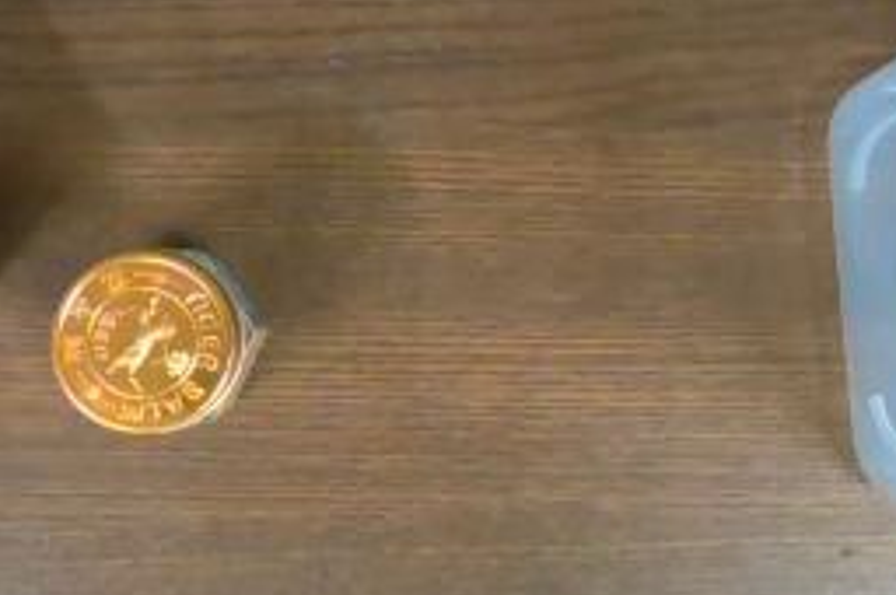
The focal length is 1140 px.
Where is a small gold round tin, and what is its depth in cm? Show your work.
Pixel: (155, 327)
Opposite edges: (159, 253), (159, 432)
Size in the image = 432 - 253 = 179 px
Actual size ≈ 3.7 cm
Distance = focal length × actual size / size in the image = 1140 × 3.7 / 179 = 23.6 cm
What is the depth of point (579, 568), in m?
0.29
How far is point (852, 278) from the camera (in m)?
0.30
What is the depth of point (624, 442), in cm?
29.6
